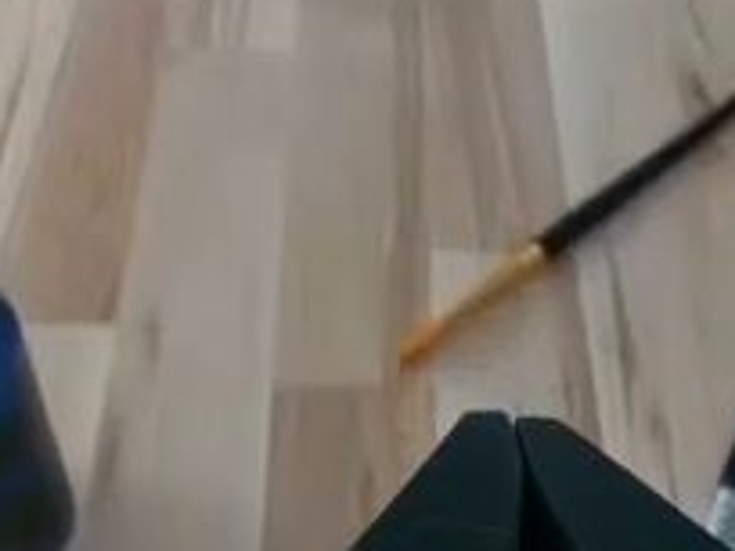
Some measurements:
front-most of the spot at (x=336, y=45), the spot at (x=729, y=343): spot at (x=729, y=343)
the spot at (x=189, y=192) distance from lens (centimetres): 35.8
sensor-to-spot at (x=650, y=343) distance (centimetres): 32.8
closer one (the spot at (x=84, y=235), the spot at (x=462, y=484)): spot at (x=462, y=484)
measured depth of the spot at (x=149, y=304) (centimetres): 33.0
